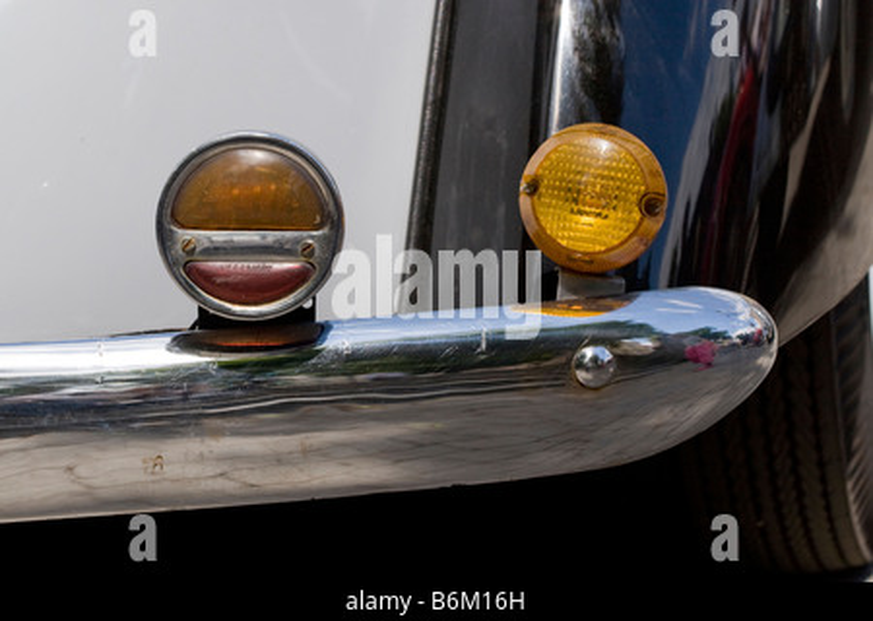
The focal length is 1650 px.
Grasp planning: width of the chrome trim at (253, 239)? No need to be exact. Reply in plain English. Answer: From the image, the width of the chrome trim at (253, 239) is estimated at 8 centimeters.
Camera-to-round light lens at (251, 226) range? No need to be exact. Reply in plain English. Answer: The camera is separated from the round light lens at (251, 226) by 75 centimeters.
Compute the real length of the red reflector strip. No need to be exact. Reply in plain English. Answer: Measured end to end, the red reflector strip is approximately 6 centimeters.
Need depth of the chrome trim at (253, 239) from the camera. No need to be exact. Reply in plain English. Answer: The camera is separated from the chrome trim at (253, 239) by 75 centimeters.
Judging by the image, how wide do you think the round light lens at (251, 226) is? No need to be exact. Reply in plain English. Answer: A gripper closing on the round light lens at (251, 226) needs an opening of about 8 centimeters.
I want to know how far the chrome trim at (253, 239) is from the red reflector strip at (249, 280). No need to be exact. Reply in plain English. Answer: Between the chrome trim at (253, 239) and the red reflector strip at (249, 280), the distance is 2 centimeters.
